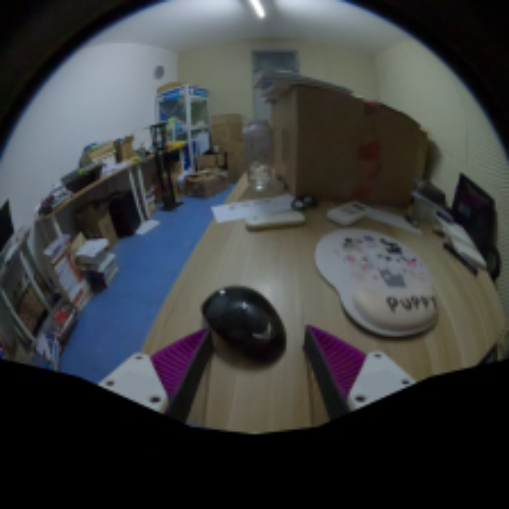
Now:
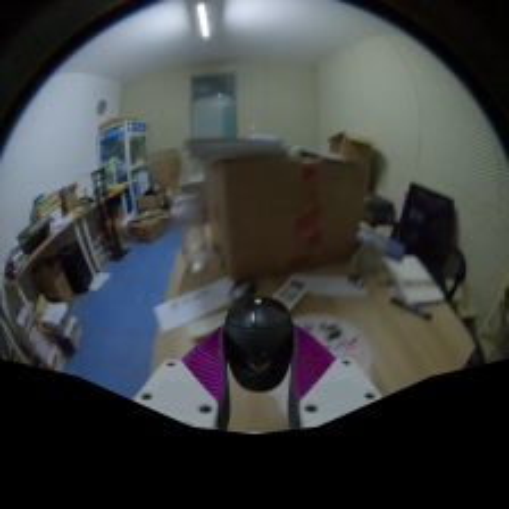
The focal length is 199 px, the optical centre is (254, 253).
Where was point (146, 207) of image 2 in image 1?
[204, 166]
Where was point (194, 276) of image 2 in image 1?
[256, 192]
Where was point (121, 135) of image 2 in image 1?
[182, 97]
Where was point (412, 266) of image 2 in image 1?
[460, 231]
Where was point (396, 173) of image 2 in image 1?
[448, 166]
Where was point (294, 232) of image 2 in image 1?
[357, 159]
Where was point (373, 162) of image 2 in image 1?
[429, 151]
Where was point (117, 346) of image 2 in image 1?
[153, 285]
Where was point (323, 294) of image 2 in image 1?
[382, 221]
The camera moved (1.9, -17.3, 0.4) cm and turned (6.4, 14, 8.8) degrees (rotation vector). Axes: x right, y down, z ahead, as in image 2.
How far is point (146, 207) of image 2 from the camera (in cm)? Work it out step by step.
Same point in image 1: (204, 166)
Lens distortion: too large to triangulate
Depth: about 278.8 cm
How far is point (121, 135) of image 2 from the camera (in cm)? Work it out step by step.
Same point in image 1: (182, 97)
Lens distortion: too large to triangulate
Depth: about 212.2 cm
